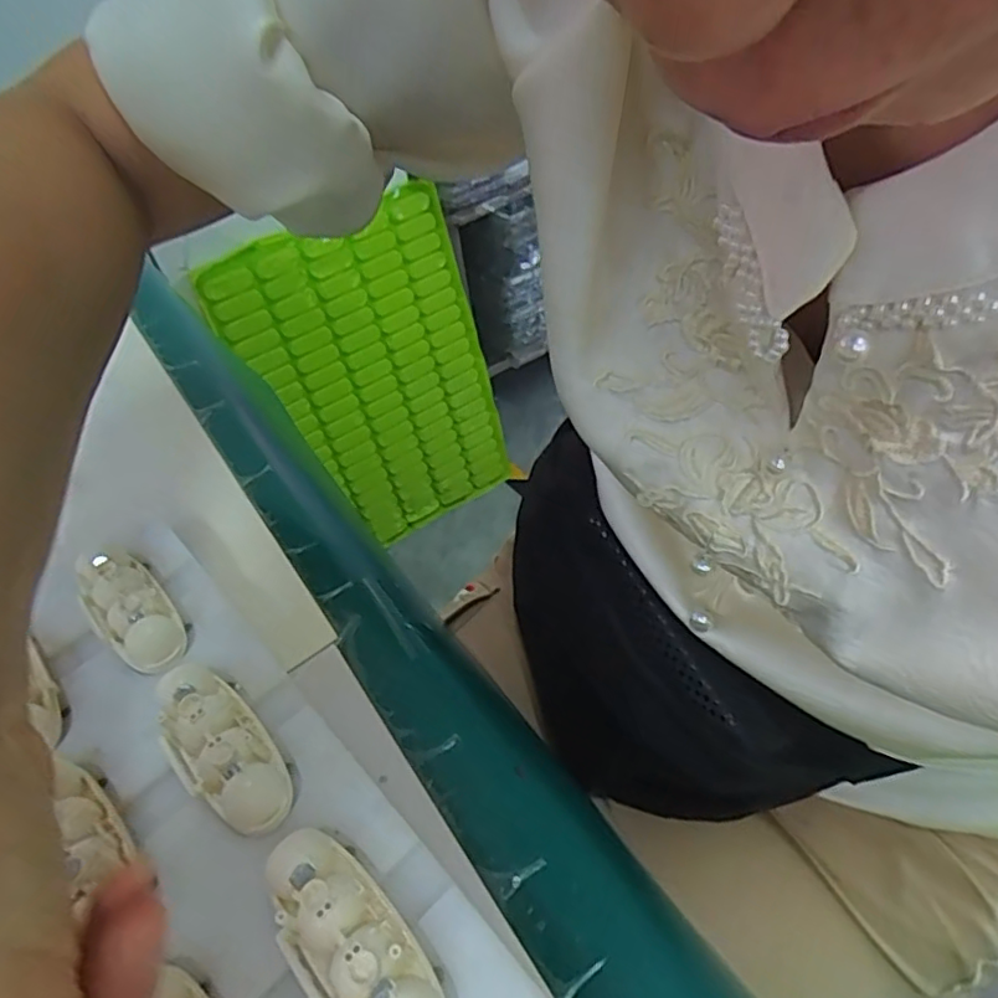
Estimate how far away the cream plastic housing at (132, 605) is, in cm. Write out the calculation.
Edge pixels: (92, 555), (167, 668)
Actual size: about 4.9 cm
Size in pixels = sqrt((167 - 92)^2 + (668 - 555)^2) = 136 px
Focal length: about 700 px
Distance = focal length * actual size / size in pixels = 700 * 4.9 / 136 = 25.2 cm
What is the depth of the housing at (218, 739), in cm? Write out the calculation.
Edge pixels: (167, 673), (276, 828)
Actual size: about 5.8 cm
Size in pixels = sqrt((276 - 167)^2 + (828 - 673)^2) = 189 px
Distance = focal length * actual size / size in pixels = 700 * 5.8 / 189 = 21.5 cm
